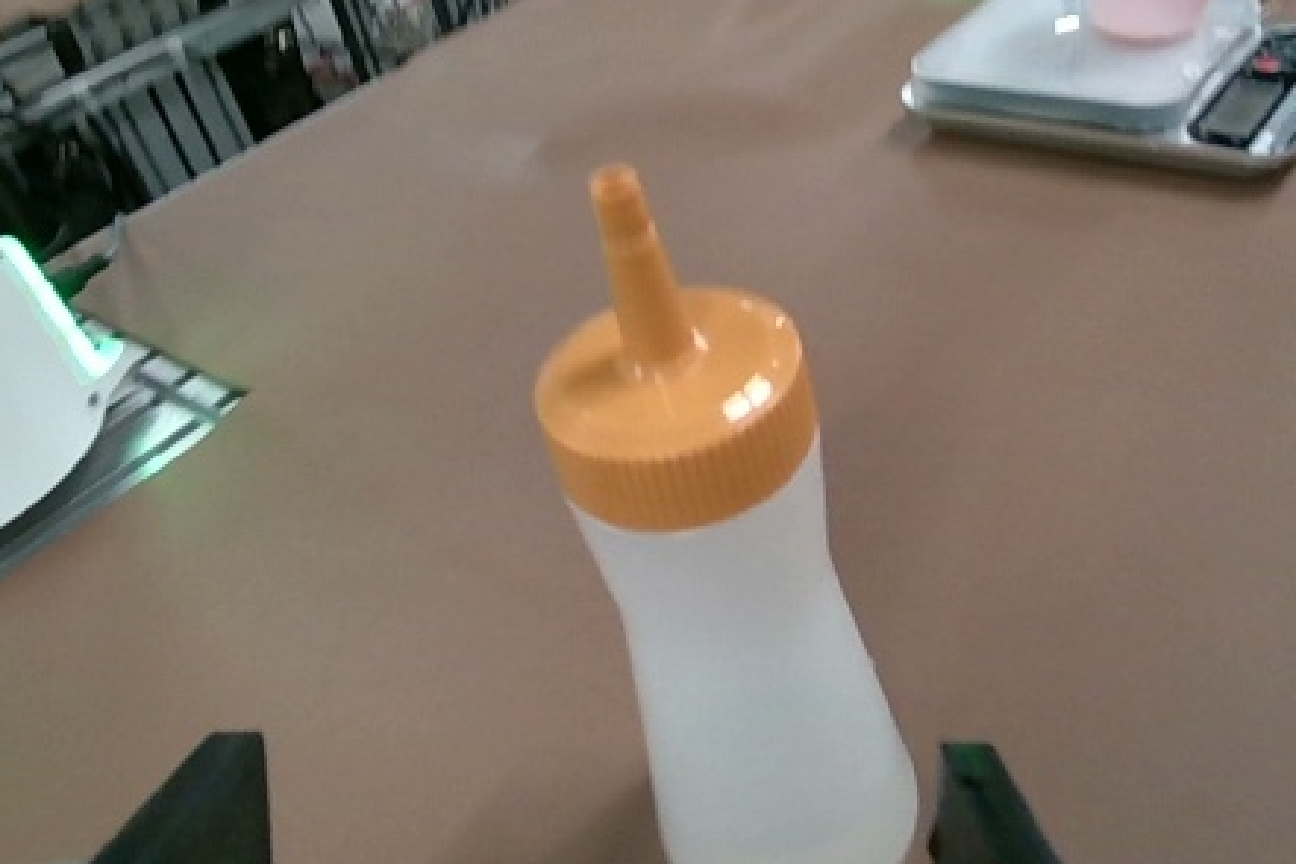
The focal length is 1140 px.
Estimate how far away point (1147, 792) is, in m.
0.300
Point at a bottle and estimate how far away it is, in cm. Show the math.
Pixel: (733, 627)
Endpoints: (602, 581), (828, 514)
Size in pixels = sqrt((828 - 602)^2 + (581 - 514)^2) = 236 px
Physical size ≈ 5.5 cm
Distance from the camera = focal length * physical size / size in pixels = 1140 * 5.5 / 236 = 26.6 cm
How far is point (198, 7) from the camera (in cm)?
143.1
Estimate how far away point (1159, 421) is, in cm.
41.0
